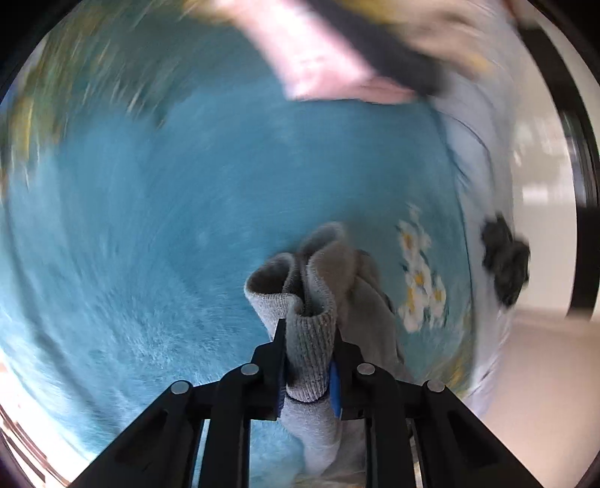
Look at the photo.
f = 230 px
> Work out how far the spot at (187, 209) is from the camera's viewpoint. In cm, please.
13.7 cm
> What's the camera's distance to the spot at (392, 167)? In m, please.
0.256 m
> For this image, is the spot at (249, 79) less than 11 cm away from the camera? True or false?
False
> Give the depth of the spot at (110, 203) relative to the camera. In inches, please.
4.2 in
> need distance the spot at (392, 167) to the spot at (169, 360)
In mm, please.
303 mm
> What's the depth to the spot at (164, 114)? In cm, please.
11.9 cm
